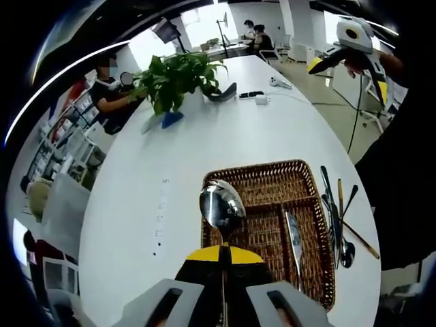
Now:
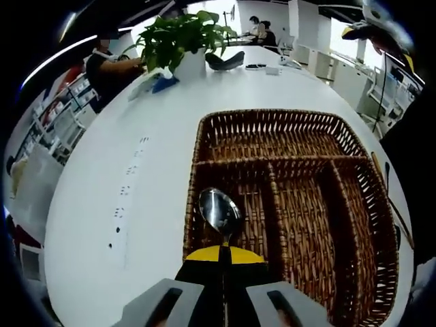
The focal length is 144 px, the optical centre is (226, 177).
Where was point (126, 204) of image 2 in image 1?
[162, 228]
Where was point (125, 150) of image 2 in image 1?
[152, 187]
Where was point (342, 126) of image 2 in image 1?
[304, 167]
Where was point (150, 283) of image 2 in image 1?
hidden
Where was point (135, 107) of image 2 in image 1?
[148, 140]
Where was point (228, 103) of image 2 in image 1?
[223, 147]
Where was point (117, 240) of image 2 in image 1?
[160, 251]
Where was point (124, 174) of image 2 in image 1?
[156, 207]
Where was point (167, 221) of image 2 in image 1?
[190, 237]
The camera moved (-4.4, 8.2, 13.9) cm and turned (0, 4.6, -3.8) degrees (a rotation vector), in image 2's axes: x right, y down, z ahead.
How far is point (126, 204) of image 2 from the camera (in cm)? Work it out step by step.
Same point in image 1: (162, 228)
Lens distortion: too large to triangulate
Estimated depth ≈ 20.1 cm
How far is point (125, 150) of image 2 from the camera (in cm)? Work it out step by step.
Same point in image 1: (152, 187)
Lens distortion: too large to triangulate
Estimated depth ≈ 28.0 cm
